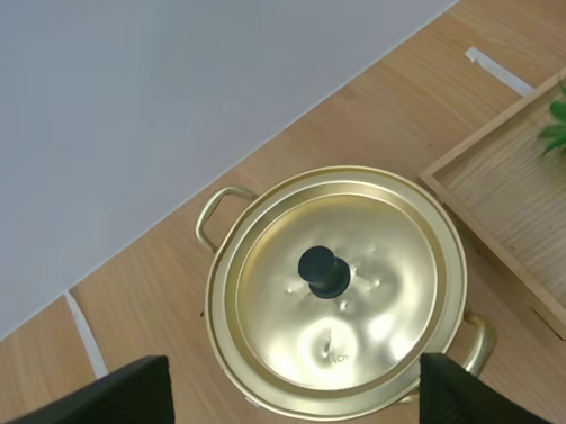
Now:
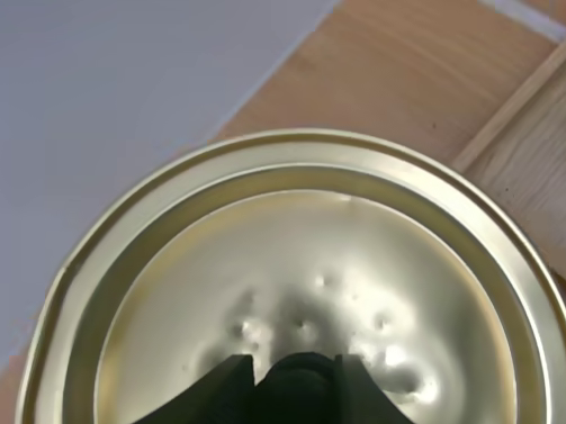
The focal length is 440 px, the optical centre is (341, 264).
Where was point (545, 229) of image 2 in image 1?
[488, 219]
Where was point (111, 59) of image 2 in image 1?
[223, 74]
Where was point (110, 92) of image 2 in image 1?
[217, 96]
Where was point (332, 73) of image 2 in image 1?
[368, 101]
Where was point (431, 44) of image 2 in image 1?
[441, 90]
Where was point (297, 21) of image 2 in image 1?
[352, 65]
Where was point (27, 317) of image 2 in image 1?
[126, 232]
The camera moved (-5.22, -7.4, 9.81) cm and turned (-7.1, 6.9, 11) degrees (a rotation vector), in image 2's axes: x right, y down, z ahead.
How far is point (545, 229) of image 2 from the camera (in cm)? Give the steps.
Match in image 1: (488, 219)
Lens distortion: small
With the camera's turn undone = (488, 219) rotated by (7.1, -6.9, -11) degrees = (418, 143)
Parallax in x = 418 − 545 = -127 px
Pixels from centre = 418 − 341 = 77 px
Depth = (focal length × move right − pixels from centre × move ahead) ÷ parallax = (440 × (-5.22) − 77 × 9.81) ÷ (-127) = (-2296.8 − 755.37) ÷ (-127) = -3052.17 ÷ (-127) = 24.0 cm
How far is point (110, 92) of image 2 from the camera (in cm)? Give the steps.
Match in image 1: (217, 96)
Lens distortion: small
With the camera's turn undone = (217, 96) rotated by (7.1, -6.9, -11) degrees = (110, 56)
Parallax in y = 56 − 92 = -36 px
Pixels from centre = 56 − 264 = -208 px
Depth = (focal length × move down − pixels from centre × move ahead) ÷ parallax = (440 × (-7.4) − (-208) × 9.81) ÷ (-36) = (-3256 − (-2040.48)) ÷ (-36) = -1215.52 ÷ (-36) = 33.8 cm
